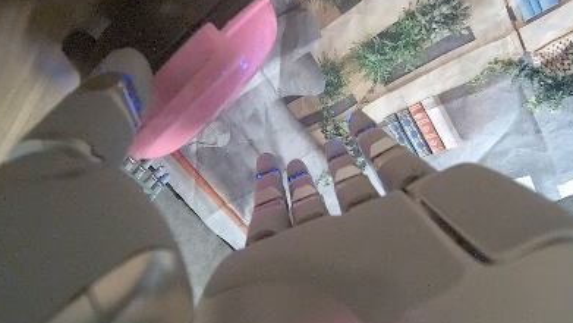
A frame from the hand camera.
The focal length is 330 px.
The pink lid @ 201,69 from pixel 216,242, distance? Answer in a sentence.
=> Taking depth into account, the pink lid @ 201,69 and pixel 216,242 are 121.5 cm apart.
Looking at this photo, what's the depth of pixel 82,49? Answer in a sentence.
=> The z-distance from the camera to pixel 82,49 is 16.1 cm.
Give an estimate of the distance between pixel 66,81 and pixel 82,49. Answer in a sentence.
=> Measured in 3D, the distance from pixel 66,81 to pixel 82,49 is 6.7 cm.
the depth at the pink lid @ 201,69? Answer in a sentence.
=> The pink lid @ 201,69 is at a depth of 13.3 cm.
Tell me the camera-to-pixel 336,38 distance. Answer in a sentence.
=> In camera coordinates, pixel 336,38 has a depth of 71.7 cm.
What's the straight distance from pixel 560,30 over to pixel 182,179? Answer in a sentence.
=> The direct distance between pixel 560,30 and pixel 182,179 works out to 110.5 cm.
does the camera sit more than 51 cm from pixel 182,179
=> yes
